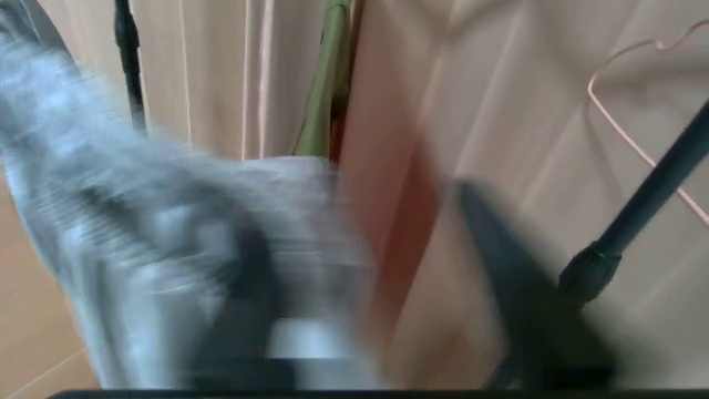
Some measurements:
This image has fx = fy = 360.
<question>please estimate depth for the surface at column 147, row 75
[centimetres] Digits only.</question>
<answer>75.8</answer>
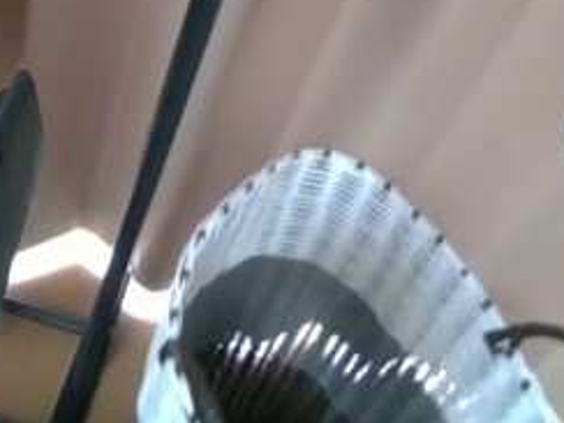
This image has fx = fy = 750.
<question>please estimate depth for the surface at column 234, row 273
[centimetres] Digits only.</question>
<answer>79.2</answer>
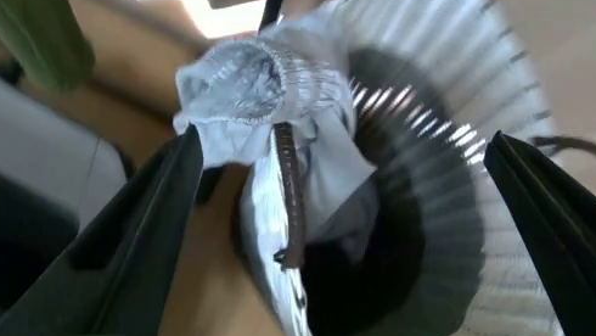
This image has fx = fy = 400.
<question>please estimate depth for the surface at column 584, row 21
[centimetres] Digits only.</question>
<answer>50.8</answer>
